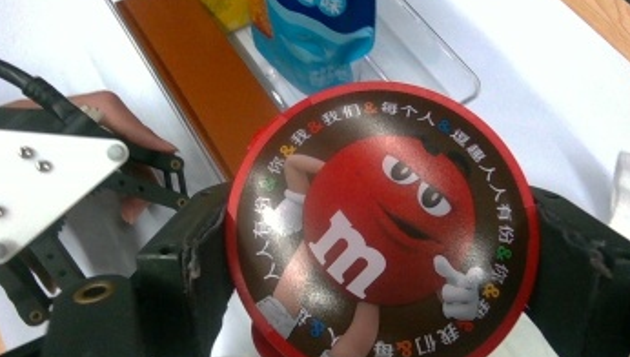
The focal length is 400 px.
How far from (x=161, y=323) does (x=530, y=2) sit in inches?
15.77

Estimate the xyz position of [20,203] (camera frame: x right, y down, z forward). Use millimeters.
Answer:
(-105, 9, 146)

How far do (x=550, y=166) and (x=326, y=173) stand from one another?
270 mm

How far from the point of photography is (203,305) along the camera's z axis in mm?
74

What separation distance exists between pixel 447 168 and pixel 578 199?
25.7cm

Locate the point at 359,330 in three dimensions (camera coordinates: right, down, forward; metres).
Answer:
(0.009, 0.031, 0.078)

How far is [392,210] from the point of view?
0.082m

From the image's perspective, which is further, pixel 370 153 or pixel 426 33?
pixel 426 33

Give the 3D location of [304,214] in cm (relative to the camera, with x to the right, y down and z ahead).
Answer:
(-0.2, 0.8, 8.3)

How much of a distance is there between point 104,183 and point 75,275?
0.050 m

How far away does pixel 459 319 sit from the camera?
0.077m

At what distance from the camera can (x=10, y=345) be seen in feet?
0.821

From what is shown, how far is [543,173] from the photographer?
0.288 m

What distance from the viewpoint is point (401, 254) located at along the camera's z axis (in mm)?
80

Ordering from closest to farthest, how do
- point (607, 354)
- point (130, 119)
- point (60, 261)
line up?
point (607, 354), point (60, 261), point (130, 119)

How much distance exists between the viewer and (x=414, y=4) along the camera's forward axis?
349 millimetres

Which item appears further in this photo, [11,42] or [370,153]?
[11,42]

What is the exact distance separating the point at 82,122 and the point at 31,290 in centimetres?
9.1

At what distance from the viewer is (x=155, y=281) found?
0.224 ft

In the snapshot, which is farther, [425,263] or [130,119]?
[130,119]

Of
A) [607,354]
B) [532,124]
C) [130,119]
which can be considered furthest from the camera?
[532,124]

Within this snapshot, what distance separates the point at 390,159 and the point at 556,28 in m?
0.345

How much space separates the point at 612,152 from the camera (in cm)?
29.4
